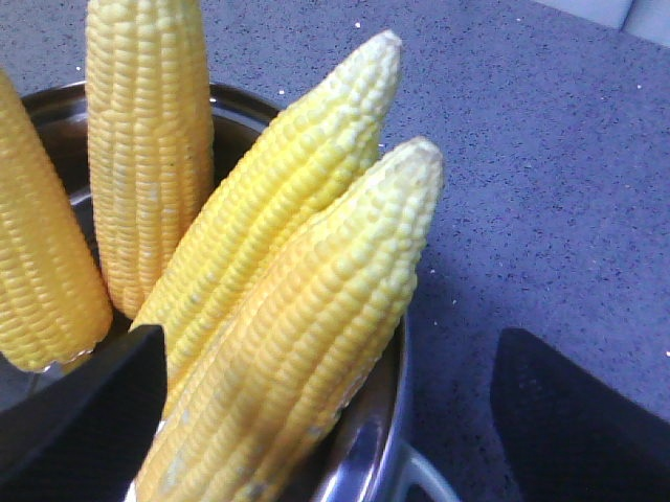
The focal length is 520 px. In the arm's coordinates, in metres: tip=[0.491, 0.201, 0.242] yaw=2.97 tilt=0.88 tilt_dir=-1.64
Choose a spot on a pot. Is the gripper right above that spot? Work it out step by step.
Pot: at (366, 460)
Spot straight below the gripper: (350, 397)
Offset right in the image ≈ 0.004 m
Offset up in the image ≈ -0.016 m
Image right, in the arm's axes = (cos(yaw), sin(yaw)) = (cos(2.97), sin(2.97)) = (-0.985, 0.171)
Image up, in the arm's axes = (-sin(yaw), cos(yaw)) = (-0.171, -0.985)
Move = offset right × image right + offset up × image up = 0.004 × (-0.985, 0.171) + (-0.016) × (-0.171, -0.985) = (-0.001, 0.016) m
New position = tip + move = (0.491, 0.201) + (-0.001, 0.016) = (0.490, 0.217) m
Length of the move = √((-0.001)² + 0.016²) = 0.016 m
Lined up (within 0.02 m)? 0.016 < 0.02, so yes
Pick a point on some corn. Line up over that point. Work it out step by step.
Corn: at (148, 75)
Spot straight below the gripper: (350, 397)
Offset right in the image ≈ -0.067 m
Offset up in the image ≈ 0.101 m
Image right, in the arm's axes = (cos(yaw), sin(yaw)) = (cos(2.97), sin(2.97)) = (-0.985, 0.171)
Image up, in the arm's axes = (-sin(yaw), cos(yaw)) = (-0.171, -0.985)
Move = offset right × image right + offset up × image up = -0.067 × (-0.985, 0.171) + 0.101 × (-0.171, -0.985) = (0.049, -0.111) m
New position = tip + move = (0.491, 0.201) + (0.049, -0.111) = (0.540, 0.090) m
Length of the move = √(0.049² + (-0.111)²) = 0.121 m
Already lined up (within 0.02 m)? 0.121 ≥ 0.02, so no
